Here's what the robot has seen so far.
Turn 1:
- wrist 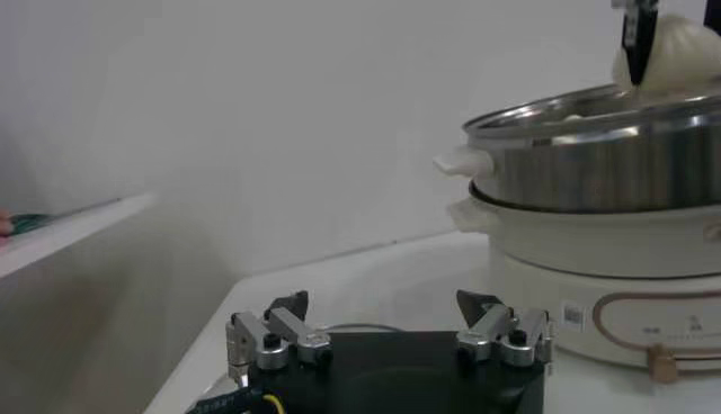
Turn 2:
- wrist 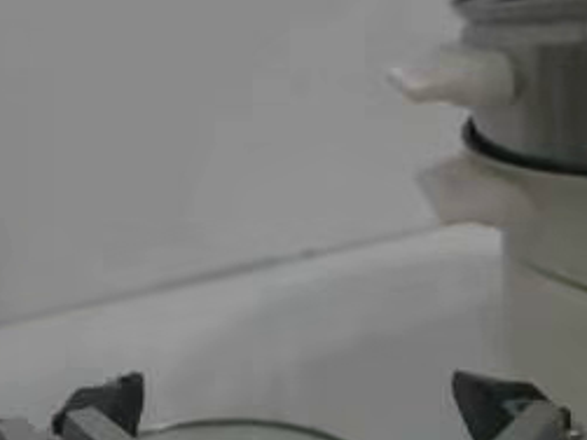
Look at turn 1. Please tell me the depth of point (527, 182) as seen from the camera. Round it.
~31 centimetres
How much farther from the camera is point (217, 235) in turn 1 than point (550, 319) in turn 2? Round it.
35 centimetres
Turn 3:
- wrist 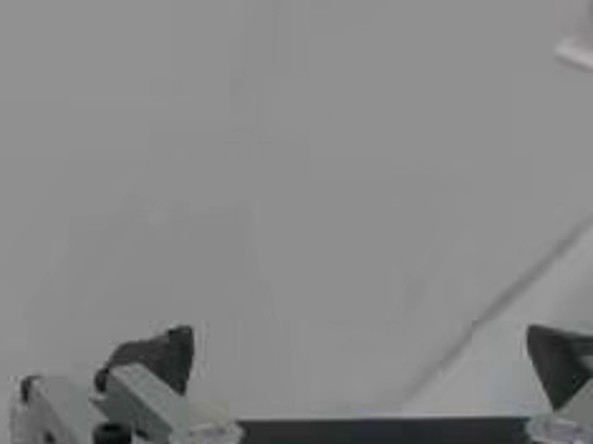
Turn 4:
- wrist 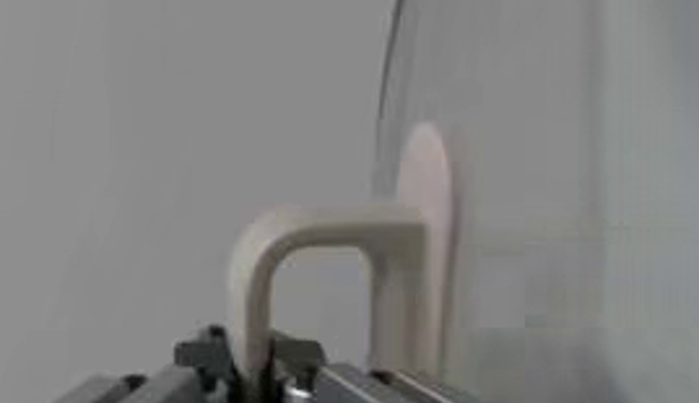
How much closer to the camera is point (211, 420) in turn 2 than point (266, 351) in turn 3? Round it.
23 centimetres
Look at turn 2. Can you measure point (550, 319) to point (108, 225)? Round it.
~44 centimetres
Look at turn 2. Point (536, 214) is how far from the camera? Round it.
~35 centimetres
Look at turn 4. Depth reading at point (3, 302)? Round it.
~62 centimetres
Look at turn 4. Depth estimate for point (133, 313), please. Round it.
~63 centimetres
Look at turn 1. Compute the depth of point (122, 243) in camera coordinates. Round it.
~71 centimetres
